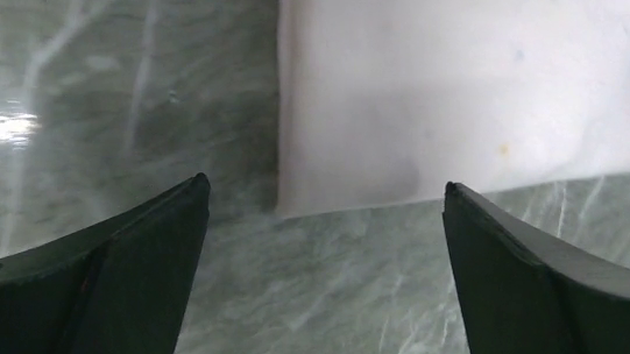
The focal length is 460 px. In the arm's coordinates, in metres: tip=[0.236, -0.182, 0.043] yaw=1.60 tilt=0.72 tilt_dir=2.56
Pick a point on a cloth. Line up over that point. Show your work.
Cloth: pixel (498, 19)
Going straight down, the gripper lands at: (289, 157)
Error right in the picture ≈ 0.094 m
Error up in the picture ≈ 0.051 m
Picture right, in the arm's axes = (cos(yaw), sin(yaw)) = (cos(1.60), sin(1.60)) = (-0.029, 1.000)
Picture up, in the arm's axes = (-sin(yaw), cos(yaw)) = (-1.000, -0.029)
Move = error right × picture right + error up × picture up = 0.094 × (-0.029, 1.000) + 0.051 × (-1.000, -0.029) = (-0.054, 0.093) m
Goal = tip + move = (0.236, -0.182) + (-0.054, 0.093) = (0.182, -0.089) m
Length of the move = √((-0.054)² + 0.093²) = 0.108 m
Lined up before moving (within 0.02 m)? 0.108 ≥ 0.02, so no
